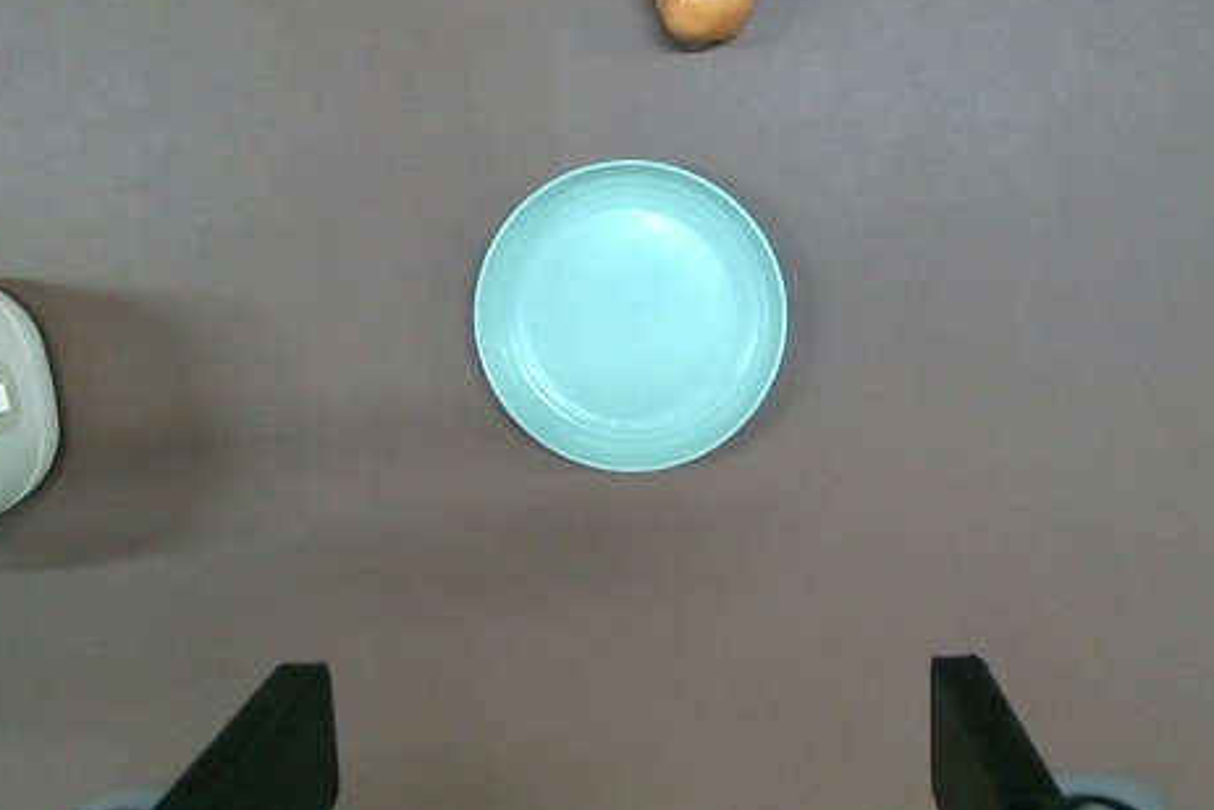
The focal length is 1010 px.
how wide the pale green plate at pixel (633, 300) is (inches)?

7.7

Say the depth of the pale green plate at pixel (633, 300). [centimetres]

65.7

